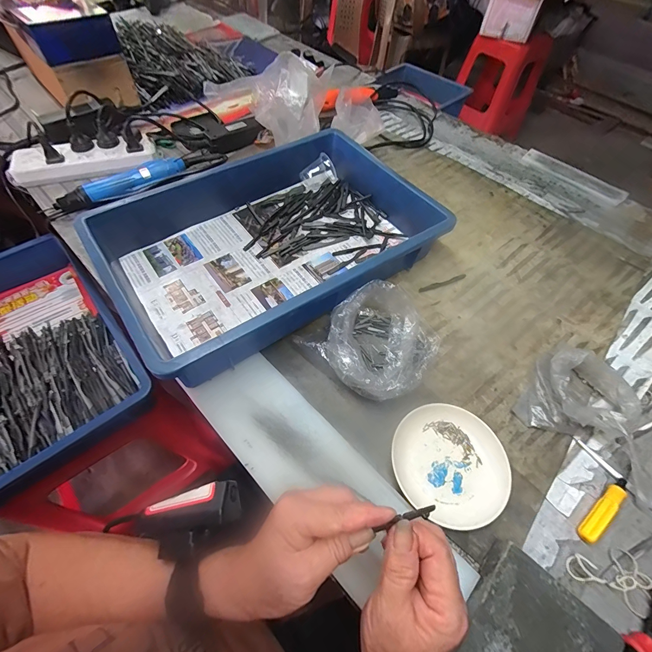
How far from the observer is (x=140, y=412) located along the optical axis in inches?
19.53

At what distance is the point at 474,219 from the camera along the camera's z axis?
57.0 centimetres

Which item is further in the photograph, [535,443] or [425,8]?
[425,8]

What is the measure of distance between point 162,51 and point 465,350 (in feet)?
3.08

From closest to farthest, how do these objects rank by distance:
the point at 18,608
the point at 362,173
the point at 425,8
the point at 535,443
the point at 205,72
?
the point at 18,608, the point at 535,443, the point at 362,173, the point at 205,72, the point at 425,8

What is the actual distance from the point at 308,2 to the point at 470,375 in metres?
1.59

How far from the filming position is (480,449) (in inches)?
13.98

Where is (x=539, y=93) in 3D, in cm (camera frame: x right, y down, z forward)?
(138.6, -151.3, 210.6)

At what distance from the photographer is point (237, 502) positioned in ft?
0.84

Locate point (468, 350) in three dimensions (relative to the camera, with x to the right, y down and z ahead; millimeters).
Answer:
(189, 33, 431)

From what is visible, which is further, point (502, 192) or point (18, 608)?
point (502, 192)

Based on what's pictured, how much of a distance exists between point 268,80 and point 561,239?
576 millimetres

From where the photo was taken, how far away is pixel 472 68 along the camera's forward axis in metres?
1.65

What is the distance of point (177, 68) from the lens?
73.6cm

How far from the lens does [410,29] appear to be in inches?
66.26

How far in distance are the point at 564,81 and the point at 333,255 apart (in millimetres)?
2592

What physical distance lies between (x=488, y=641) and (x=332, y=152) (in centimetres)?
65.2

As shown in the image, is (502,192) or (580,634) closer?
(580,634)

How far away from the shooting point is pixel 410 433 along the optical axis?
0.36 meters

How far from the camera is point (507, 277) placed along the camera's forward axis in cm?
50.4

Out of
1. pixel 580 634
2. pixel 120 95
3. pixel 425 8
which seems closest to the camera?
pixel 580 634

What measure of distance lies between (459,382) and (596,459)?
0.536 feet

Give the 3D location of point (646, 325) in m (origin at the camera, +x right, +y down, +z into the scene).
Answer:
(0.459, -0.001, 0.464)
